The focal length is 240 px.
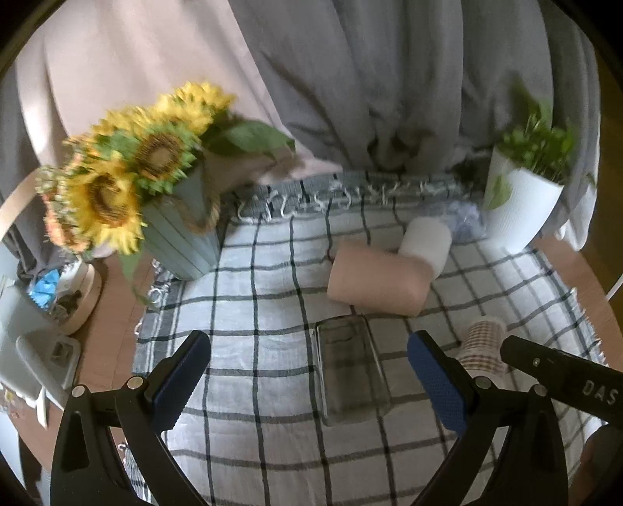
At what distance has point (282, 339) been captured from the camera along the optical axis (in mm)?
280

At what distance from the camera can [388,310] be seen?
9.95 inches

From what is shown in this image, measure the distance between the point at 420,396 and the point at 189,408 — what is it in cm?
26.7

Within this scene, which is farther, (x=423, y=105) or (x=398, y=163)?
(x=398, y=163)

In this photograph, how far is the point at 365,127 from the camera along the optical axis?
0.342 meters

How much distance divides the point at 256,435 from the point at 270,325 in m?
0.139

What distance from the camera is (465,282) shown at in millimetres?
290

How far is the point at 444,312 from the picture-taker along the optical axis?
268 millimetres

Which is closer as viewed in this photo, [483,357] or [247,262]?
[483,357]

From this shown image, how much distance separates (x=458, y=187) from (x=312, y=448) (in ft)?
1.426

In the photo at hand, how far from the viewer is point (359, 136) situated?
0.365 m

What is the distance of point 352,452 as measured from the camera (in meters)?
0.183

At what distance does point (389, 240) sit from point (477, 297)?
0.531 feet

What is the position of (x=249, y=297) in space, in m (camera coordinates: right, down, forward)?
(-0.084, 0.046, 0.329)

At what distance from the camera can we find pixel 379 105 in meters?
0.293

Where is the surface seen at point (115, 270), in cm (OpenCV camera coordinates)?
(-44.4, 1.3, 42.0)

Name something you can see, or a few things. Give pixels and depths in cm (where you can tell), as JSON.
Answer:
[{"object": "white cup", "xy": [426, 241]}, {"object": "pink cup", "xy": [378, 278], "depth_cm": 24.9}, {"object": "clear grey cup", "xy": [351, 374]}, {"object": "checked cloth", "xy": [265, 389], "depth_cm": 24.0}]
